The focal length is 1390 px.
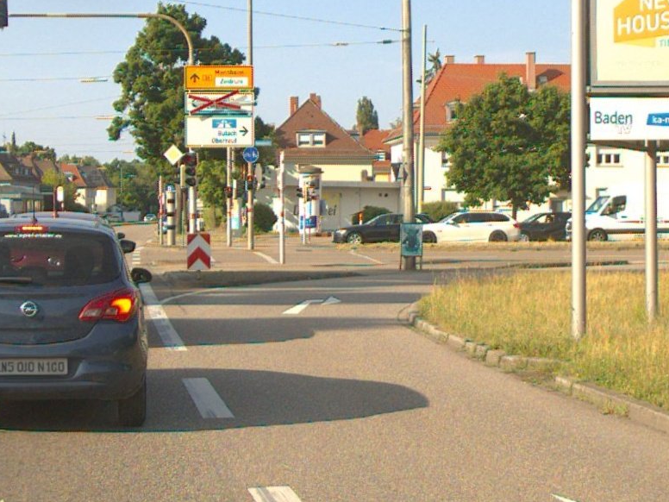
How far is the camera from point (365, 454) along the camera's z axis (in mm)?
9347

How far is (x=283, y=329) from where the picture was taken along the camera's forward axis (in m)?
19.5

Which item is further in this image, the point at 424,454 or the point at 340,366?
the point at 340,366

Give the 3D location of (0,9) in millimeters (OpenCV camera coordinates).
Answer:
(-9457, -6517, 39012)

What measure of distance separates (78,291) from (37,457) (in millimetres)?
1348

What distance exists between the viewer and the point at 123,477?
8365mm

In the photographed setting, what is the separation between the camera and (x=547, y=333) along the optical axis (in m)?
16.6

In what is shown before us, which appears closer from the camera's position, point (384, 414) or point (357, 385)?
point (384, 414)

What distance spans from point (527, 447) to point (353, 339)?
813cm

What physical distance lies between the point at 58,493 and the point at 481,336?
9.75m

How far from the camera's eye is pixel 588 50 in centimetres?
1613

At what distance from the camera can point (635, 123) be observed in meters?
15.8

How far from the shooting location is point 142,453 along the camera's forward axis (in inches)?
360

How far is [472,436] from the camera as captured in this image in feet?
33.4

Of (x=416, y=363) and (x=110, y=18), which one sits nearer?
(x=416, y=363)

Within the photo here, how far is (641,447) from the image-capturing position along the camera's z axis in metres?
9.84

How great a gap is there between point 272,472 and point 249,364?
20.5 feet

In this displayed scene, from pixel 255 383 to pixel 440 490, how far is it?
5.17 meters

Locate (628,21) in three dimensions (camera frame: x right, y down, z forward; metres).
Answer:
(3.34, -2.47, 15.78)

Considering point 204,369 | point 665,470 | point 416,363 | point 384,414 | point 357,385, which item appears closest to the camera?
point 665,470

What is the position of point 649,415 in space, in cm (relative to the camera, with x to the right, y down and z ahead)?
(252, 125, 1124)

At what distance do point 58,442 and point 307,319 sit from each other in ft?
39.2

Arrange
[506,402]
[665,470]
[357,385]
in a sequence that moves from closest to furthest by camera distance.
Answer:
[665,470]
[506,402]
[357,385]
